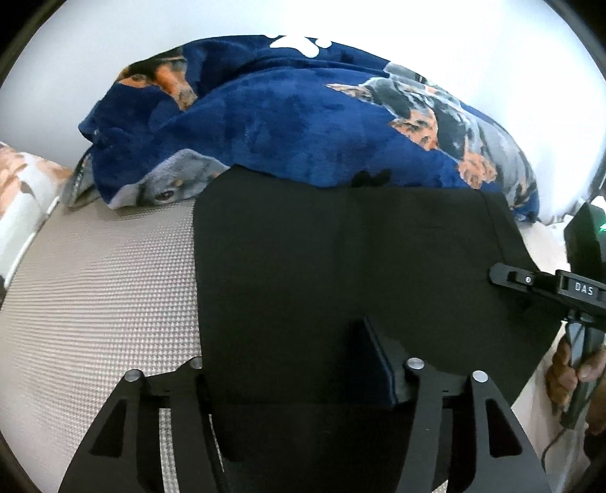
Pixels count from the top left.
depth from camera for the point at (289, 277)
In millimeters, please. 124 mm
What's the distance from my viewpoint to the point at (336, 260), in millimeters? 137 mm
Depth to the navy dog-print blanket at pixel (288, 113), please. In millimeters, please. 157 mm
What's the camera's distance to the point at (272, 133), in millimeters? 160 mm
